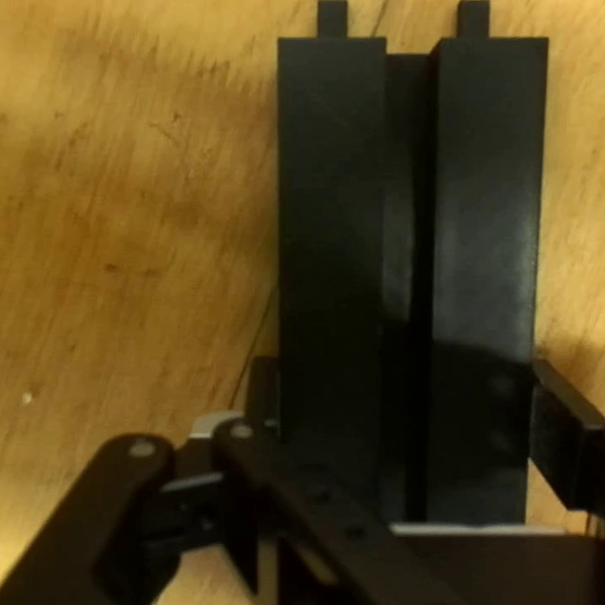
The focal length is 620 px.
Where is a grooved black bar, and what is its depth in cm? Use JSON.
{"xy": [491, 70], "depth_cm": 14.5}
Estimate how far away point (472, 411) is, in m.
0.157
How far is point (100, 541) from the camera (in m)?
0.088
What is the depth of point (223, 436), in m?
0.119
